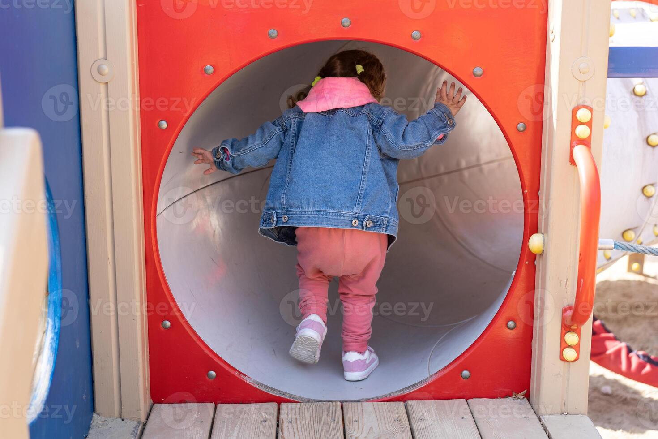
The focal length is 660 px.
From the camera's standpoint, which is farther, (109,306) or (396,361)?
(396,361)

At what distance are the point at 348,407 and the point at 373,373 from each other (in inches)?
11.1

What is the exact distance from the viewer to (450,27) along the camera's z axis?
1917mm

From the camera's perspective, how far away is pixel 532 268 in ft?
6.63

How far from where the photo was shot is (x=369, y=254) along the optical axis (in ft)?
7.38

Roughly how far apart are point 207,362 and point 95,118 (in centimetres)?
81

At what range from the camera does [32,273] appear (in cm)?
84

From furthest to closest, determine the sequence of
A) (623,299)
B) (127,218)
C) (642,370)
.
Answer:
(623,299), (642,370), (127,218)

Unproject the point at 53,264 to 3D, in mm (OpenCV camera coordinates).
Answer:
(-677, 109, 1615)

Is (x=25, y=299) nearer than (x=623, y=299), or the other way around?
(x=25, y=299)

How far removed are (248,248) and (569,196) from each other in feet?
4.82

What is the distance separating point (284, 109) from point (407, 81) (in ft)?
2.41

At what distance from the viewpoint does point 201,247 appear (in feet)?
8.28

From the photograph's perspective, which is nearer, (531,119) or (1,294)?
(1,294)

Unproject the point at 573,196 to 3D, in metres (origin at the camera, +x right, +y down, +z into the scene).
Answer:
(0.71, -0.07, 1.91)

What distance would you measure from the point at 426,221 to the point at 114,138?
82.1 inches

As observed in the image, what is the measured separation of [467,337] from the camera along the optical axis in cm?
221

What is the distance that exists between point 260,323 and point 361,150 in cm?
81

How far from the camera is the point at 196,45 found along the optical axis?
192 cm

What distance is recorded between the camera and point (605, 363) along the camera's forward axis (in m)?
3.40

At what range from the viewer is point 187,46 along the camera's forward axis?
192 cm

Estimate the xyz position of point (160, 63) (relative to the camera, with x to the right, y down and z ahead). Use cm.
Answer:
(-49, -46, 193)

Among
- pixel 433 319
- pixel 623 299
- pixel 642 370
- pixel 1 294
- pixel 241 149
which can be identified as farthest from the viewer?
pixel 623 299
